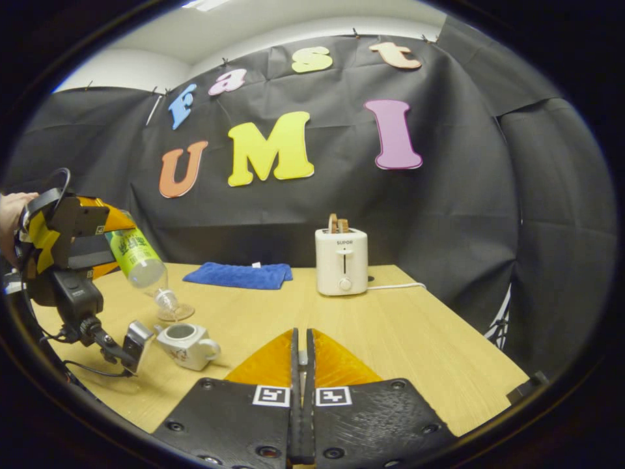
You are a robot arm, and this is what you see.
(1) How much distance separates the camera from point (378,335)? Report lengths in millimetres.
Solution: 296
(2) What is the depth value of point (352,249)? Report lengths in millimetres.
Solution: 477
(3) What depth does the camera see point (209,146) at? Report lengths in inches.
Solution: 33.2
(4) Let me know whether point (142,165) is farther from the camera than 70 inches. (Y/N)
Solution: N.
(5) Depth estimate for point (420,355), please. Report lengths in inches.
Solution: 8.7
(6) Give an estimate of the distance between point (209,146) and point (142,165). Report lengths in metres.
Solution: 0.614
